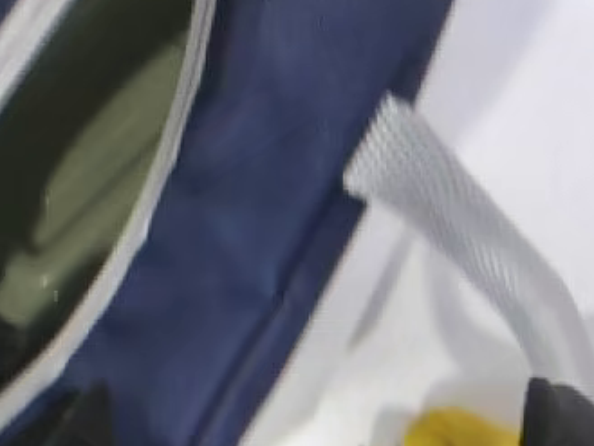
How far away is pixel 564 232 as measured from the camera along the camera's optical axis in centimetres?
28.3

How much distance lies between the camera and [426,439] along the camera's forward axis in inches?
10.82

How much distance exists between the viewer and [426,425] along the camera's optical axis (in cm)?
27.9

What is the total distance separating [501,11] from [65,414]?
0.240 meters

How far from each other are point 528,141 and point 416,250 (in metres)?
0.051

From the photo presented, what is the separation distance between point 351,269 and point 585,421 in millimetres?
205

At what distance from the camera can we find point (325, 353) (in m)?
0.305

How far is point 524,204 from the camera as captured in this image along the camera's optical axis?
0.952ft

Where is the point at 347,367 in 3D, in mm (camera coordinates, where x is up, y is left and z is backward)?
(-50, -17, -302)

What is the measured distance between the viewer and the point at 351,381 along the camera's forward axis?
30.0 cm

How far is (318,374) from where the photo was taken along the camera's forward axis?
1.001 feet

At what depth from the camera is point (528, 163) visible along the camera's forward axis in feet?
0.957

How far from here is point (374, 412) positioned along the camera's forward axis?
29.5cm

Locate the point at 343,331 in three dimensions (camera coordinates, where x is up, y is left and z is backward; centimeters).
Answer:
(-3.7, -1.6, -30.4)

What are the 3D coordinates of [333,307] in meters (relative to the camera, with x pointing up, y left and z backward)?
(-0.030, -0.013, -0.306)

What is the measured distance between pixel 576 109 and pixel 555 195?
0.096 feet
